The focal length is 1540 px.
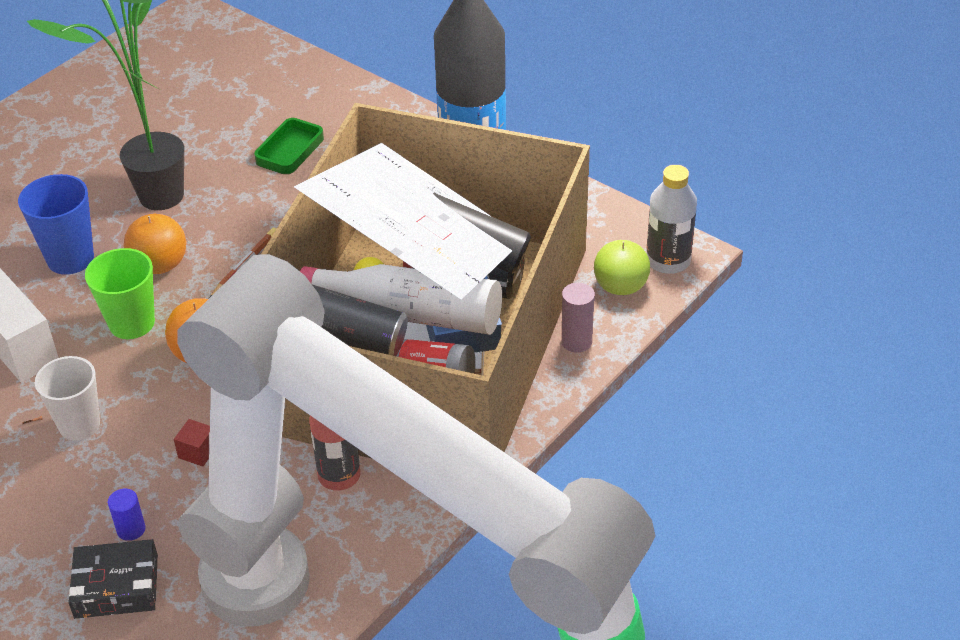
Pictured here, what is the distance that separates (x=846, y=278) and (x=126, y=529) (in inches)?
77.53

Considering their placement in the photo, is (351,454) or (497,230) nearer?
(351,454)

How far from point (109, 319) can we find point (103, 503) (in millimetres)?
255

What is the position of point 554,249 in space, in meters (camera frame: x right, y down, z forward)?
(0.085, -0.080, 1.753)

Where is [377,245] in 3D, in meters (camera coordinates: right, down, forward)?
(-0.131, -0.095, 1.961)

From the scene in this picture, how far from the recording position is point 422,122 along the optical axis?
187.9 cm

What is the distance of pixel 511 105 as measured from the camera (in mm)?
3646

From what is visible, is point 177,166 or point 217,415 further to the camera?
point 177,166

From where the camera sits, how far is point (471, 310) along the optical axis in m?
1.67

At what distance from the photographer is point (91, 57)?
7.454 feet

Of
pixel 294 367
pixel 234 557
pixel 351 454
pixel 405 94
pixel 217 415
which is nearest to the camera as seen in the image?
pixel 294 367

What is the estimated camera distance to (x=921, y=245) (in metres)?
3.27

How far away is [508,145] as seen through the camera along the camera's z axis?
1862mm

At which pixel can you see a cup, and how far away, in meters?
[123,291], 1.787 meters

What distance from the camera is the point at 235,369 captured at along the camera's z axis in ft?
4.12

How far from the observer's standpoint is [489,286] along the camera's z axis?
167.8 centimetres

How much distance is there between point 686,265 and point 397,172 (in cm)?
38.7

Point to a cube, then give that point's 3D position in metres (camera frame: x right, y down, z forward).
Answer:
(193, 442), at (-0.316, 0.135, 1.693)

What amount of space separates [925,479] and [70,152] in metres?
1.64
